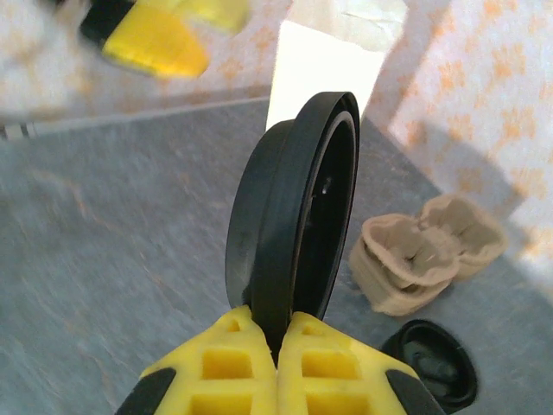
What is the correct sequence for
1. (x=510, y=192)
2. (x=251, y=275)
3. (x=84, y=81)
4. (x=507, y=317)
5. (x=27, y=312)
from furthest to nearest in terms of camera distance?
(x=84, y=81) → (x=510, y=192) → (x=507, y=317) → (x=27, y=312) → (x=251, y=275)

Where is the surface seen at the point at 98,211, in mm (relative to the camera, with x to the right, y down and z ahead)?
(-253, 9, 467)

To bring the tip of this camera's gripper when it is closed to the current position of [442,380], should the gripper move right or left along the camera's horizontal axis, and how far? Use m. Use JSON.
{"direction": "right", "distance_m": 0.168}

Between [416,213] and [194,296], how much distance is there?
38.9 centimetres

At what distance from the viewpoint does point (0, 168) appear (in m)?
0.48

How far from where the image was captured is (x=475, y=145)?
58.1cm

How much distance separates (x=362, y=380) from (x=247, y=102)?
697 millimetres

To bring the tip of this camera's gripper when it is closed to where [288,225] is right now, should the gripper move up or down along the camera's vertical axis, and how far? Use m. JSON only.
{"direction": "up", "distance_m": 0.031}

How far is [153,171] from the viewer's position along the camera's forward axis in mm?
533

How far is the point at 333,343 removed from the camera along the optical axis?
0.07m

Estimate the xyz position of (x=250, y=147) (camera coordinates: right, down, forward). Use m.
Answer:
(-0.054, -0.104, 0.613)

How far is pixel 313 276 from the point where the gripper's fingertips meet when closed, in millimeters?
57

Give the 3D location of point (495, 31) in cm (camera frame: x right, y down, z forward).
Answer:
(33.0, -26.5, 51.3)

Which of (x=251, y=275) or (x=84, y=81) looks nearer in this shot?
(x=251, y=275)

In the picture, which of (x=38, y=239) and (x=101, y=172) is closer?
(x=38, y=239)

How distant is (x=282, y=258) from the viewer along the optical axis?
7.5 centimetres

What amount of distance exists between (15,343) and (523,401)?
1.870 feet

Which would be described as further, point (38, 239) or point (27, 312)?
point (38, 239)

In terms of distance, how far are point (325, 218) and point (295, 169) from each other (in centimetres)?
7.6

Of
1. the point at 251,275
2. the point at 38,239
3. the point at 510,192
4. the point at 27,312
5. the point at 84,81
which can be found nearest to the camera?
the point at 251,275

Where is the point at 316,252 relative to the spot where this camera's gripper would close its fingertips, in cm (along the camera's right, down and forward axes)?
(1.6, -1.4, 5.6)

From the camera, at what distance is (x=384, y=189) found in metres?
0.60

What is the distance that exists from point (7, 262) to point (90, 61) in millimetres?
371

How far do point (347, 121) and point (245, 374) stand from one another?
0.08 meters

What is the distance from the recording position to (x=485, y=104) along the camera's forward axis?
551 mm

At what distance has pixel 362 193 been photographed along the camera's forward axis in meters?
0.59

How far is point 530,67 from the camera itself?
1.587 ft
